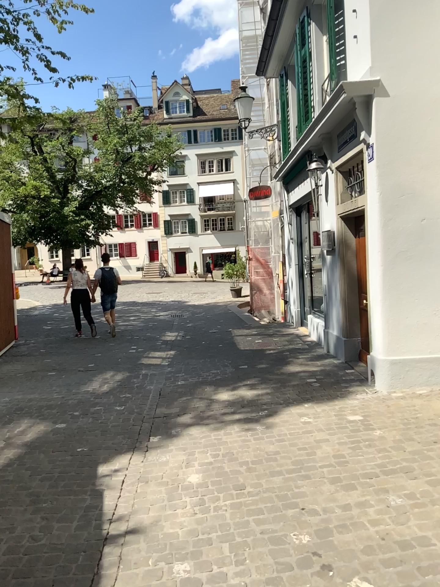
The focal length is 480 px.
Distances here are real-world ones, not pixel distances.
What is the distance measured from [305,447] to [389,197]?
105 inches

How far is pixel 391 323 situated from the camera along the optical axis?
4828 millimetres

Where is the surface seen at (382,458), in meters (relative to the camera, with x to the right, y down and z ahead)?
(1.07, 1.10, 3.19)

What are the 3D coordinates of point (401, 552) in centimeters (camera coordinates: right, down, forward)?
(83, 120, 223)

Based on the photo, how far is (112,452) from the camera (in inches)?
150

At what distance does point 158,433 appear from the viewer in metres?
4.16

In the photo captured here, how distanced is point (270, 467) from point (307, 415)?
1.07 metres

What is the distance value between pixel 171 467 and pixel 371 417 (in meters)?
1.71

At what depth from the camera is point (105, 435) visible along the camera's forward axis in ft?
13.6

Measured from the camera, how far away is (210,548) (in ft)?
7.93

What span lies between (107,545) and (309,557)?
1054 millimetres

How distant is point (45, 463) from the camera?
11.8 feet

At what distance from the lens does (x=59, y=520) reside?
2811 millimetres

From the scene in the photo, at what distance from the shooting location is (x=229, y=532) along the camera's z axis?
8.32 ft

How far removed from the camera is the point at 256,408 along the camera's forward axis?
4574 mm

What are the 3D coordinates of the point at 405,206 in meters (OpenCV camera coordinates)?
(1.83, -0.84, 4.78)
